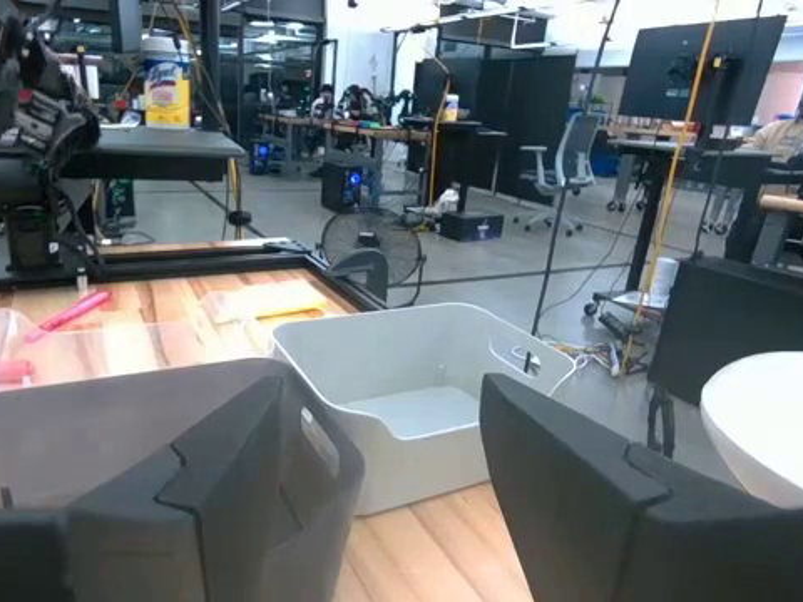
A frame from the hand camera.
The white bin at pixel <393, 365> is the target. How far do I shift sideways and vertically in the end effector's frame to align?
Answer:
It's 1.6 in right and 6.4 in down.
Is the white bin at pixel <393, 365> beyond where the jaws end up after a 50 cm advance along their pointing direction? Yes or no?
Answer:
No
